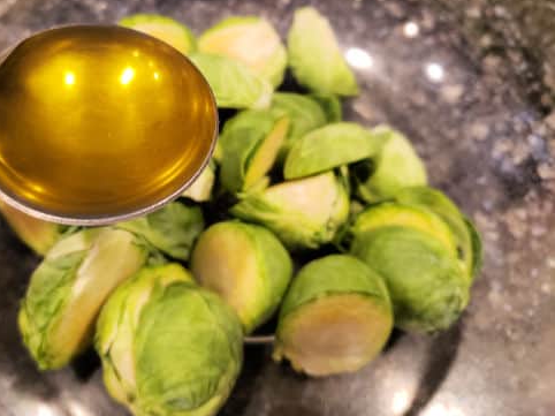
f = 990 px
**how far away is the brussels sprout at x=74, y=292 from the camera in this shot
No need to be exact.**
21 centimeters

